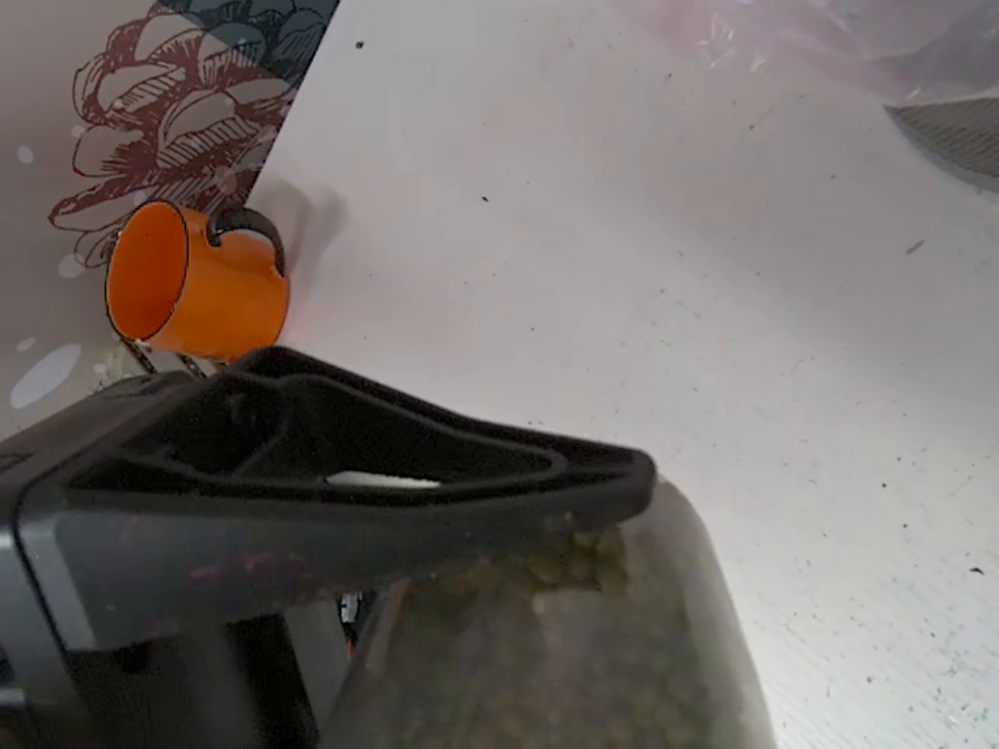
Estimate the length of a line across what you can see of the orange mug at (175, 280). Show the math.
Physical size ~ 11.7 cm
Opposite edges: (110, 262), (288, 311)
Size in pixels = sqrt((288 - 110)**2 + (311 - 262)**2) = 185 px
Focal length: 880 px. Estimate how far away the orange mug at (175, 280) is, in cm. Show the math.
Distance = focal length * physical size / size in pixels = 880 * 11.7 / 185 = 55.7 cm
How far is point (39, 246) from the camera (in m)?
0.64
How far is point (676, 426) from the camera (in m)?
0.45
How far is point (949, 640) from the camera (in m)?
0.37
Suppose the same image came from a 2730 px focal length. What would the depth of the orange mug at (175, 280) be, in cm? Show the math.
Distance = focal length * physical size / size in pixels = 2730 * 11.7 / 185 = 172.7 cm
